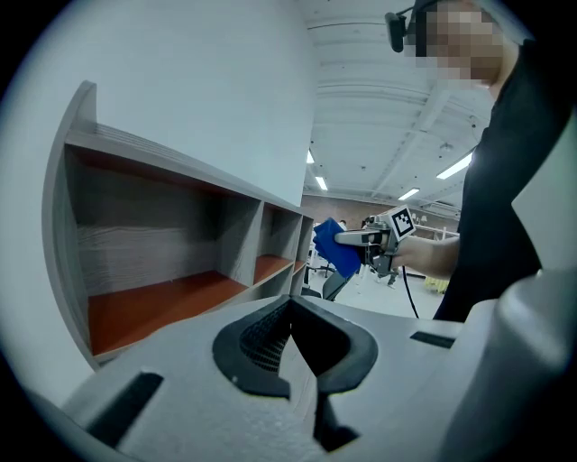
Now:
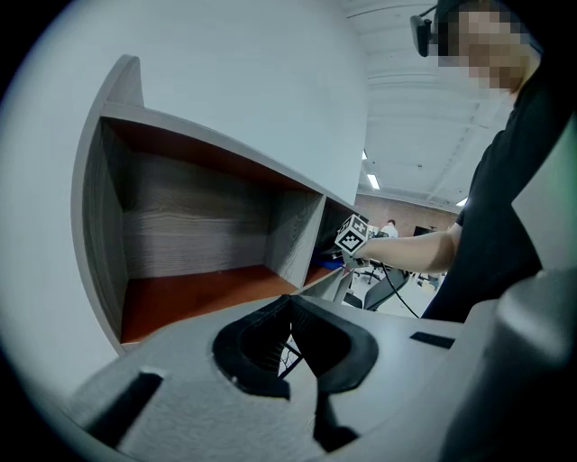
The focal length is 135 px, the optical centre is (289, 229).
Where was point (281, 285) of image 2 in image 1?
[233, 286]
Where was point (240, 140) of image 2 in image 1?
[184, 153]
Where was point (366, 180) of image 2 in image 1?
[315, 181]
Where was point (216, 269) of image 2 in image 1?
[169, 278]
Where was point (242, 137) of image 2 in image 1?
[187, 150]
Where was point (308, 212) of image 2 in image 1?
[250, 216]
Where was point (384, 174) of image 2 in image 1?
[331, 176]
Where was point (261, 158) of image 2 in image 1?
[199, 175]
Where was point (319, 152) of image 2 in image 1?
[262, 160]
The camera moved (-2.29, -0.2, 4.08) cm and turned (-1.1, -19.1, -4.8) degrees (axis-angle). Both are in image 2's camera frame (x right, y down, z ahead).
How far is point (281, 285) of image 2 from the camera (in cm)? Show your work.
Match in image 1: (233, 286)
Lens distortion: small
Without the rotation = (233, 286) rotated by (1.1, 19.1, 4.8) degrees = (277, 276)
Parallax in y = 276 - 285 = -9 px, too small to triangulate
Depth by eye ≈ 28.4 cm
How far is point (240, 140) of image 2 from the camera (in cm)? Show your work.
Match in image 1: (184, 153)
Lens distortion: too large to triangulate
Depth by eye ≈ 23.0 cm
